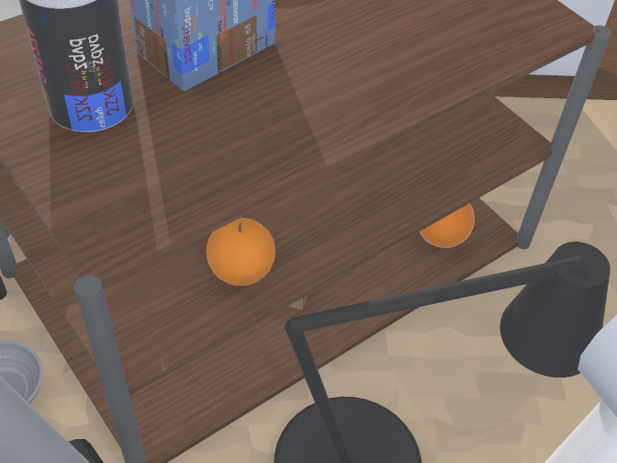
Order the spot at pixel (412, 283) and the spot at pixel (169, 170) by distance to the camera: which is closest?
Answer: The spot at pixel (169, 170) is closer to the camera.
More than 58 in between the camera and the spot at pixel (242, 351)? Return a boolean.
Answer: false
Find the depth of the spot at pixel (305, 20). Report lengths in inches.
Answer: It's roughly 30.2 in from the lens.
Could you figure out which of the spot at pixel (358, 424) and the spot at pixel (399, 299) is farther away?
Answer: My answer is the spot at pixel (358, 424).
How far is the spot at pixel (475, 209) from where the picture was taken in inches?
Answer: It's 40.8 in away.
